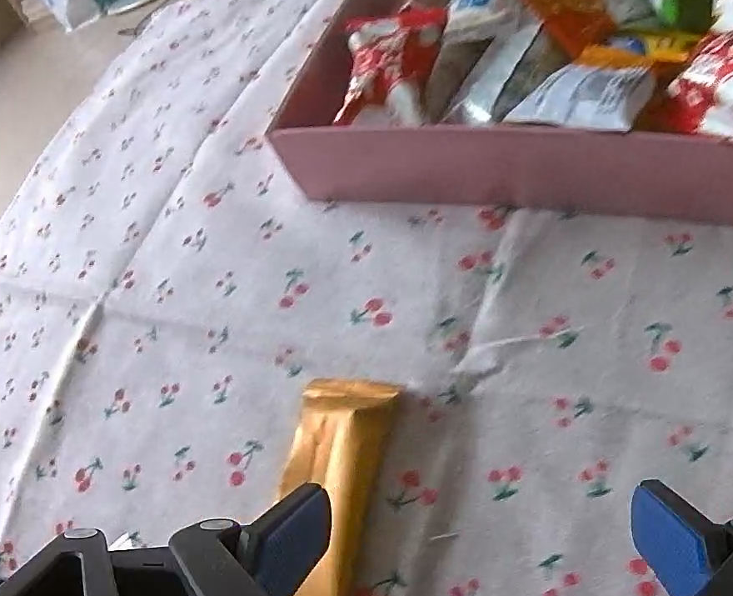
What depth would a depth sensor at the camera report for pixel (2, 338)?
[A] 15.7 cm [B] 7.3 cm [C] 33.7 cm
C
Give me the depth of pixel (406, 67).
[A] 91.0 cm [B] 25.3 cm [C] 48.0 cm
B
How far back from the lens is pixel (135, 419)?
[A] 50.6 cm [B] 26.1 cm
B
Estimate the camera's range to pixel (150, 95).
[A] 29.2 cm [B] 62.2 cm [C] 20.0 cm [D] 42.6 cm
D
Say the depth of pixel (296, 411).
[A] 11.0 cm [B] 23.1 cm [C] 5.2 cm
B
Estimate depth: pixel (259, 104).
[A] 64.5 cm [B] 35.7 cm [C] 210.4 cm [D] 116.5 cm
B
